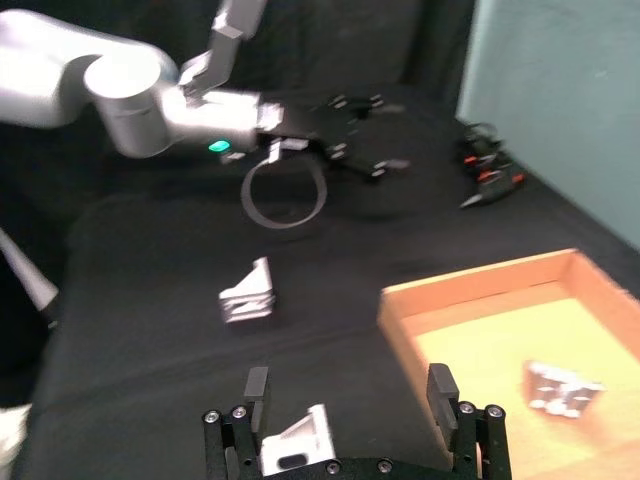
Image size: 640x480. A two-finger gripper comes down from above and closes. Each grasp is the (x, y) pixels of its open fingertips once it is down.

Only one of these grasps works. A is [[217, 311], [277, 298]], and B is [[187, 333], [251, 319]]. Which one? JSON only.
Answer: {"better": "A", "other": "finger_hits_object"}

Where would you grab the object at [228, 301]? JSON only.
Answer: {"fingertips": [[239, 277], [274, 325]]}

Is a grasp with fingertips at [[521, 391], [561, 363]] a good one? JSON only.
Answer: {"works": true}

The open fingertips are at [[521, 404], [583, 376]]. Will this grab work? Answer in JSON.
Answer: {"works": true}

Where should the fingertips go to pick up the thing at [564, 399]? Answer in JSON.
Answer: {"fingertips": [[533, 413], [581, 377]]}

